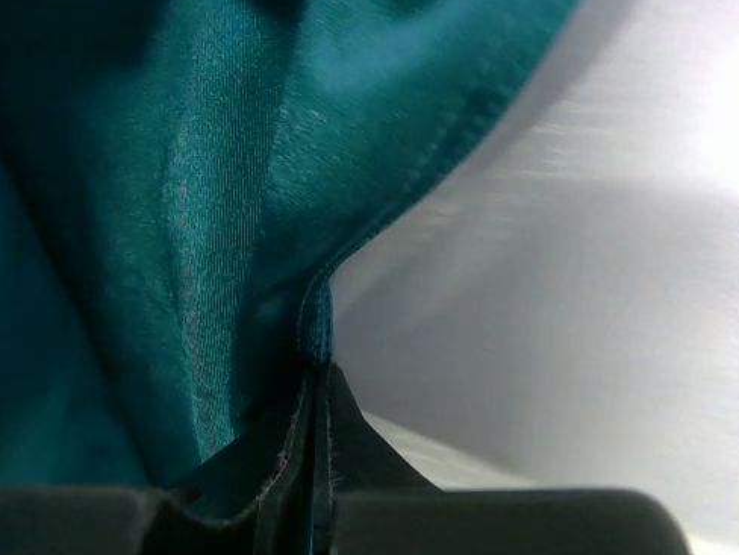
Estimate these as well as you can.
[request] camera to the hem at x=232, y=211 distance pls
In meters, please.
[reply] Approximately 0.134 metres.
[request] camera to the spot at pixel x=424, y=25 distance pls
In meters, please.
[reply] Approximately 0.108 metres.
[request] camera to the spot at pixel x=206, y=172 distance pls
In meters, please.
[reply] Approximately 0.133 metres.
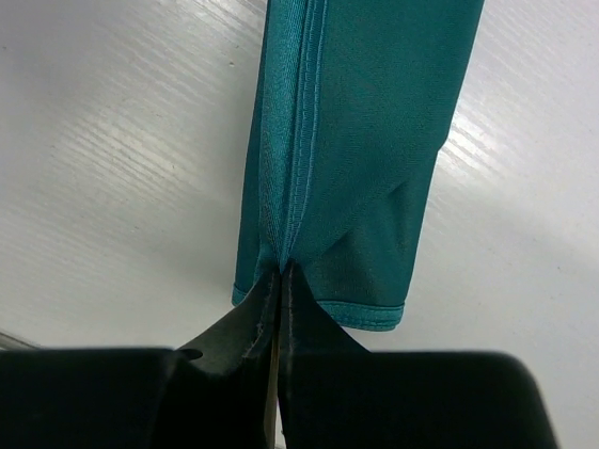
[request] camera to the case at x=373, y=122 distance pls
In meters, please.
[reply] Approximately 0.168 metres.
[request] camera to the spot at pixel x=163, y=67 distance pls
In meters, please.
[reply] Approximately 0.161 metres.
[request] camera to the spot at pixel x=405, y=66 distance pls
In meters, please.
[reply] Approximately 0.165 metres.
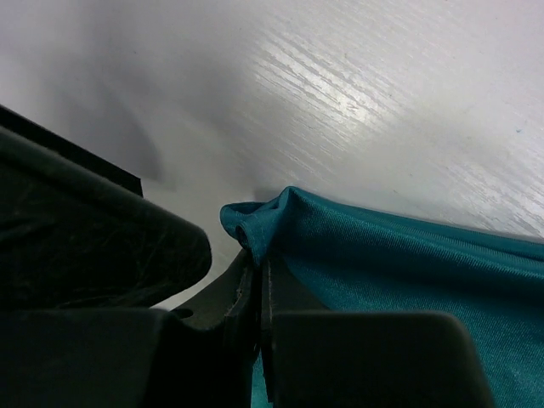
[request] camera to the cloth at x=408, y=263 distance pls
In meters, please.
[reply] Approximately 0.131 metres.
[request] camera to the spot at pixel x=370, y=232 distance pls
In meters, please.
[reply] Approximately 0.130 metres.
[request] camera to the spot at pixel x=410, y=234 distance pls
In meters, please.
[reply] Approximately 0.127 metres.
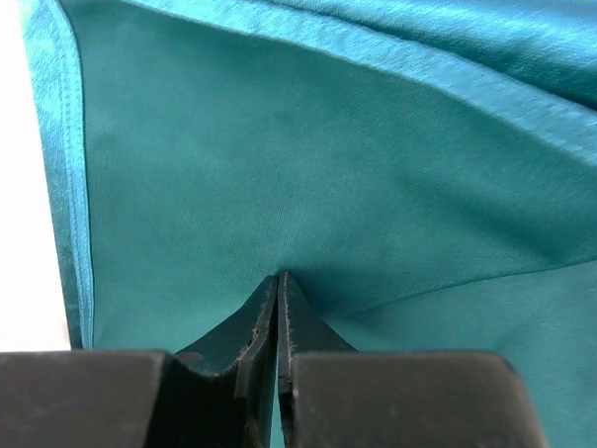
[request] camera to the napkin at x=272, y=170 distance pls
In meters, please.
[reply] Approximately 0.134 metres.
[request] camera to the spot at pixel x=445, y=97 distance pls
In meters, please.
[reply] Approximately 0.107 metres.
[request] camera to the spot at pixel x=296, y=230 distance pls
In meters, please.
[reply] Approximately 0.139 metres.
